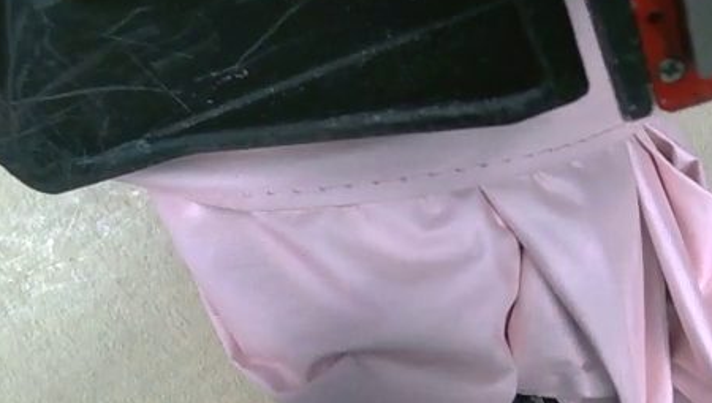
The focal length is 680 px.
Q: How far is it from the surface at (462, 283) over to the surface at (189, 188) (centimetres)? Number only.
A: 4.1
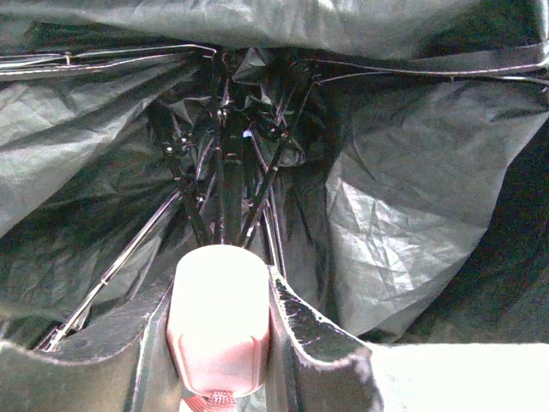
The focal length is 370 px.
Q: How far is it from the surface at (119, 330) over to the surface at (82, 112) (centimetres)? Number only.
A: 13.7
